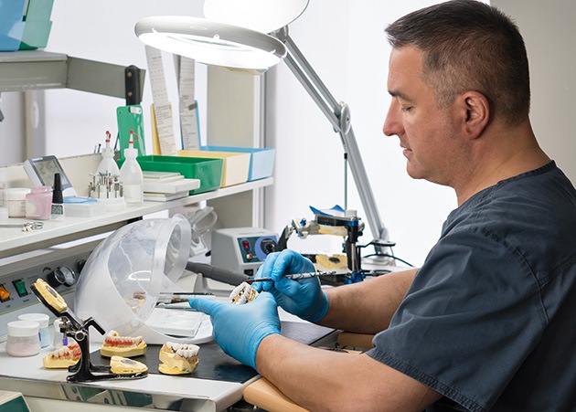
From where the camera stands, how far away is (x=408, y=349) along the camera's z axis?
1.29 m

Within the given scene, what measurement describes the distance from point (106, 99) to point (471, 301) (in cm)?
200

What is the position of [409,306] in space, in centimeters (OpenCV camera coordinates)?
(19, 16, 133)

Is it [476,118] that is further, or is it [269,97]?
[269,97]

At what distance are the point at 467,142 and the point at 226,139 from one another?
1.69 meters

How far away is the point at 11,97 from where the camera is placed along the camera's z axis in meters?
2.62

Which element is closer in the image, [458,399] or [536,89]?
[458,399]

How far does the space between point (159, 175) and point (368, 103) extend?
4.76ft

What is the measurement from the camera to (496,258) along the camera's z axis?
1283 millimetres

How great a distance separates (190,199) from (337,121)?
1.57ft

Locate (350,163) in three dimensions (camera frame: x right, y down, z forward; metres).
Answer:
(0.19, -0.13, 2.55)

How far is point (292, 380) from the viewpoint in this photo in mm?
1461

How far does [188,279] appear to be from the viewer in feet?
8.19

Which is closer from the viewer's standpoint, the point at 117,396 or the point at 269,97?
the point at 117,396

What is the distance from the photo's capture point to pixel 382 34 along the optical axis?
3.46 m

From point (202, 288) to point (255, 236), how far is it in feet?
0.97

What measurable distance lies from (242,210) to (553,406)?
172cm

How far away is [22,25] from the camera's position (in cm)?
225

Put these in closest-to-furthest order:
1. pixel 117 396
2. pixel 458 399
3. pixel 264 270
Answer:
pixel 458 399 → pixel 117 396 → pixel 264 270

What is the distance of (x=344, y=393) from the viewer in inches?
53.6

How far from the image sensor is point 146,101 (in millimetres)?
3105

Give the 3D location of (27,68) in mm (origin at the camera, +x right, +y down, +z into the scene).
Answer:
(-699, -368, 2275)

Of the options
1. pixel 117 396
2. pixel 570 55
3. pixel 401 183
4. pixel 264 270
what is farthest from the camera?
pixel 401 183
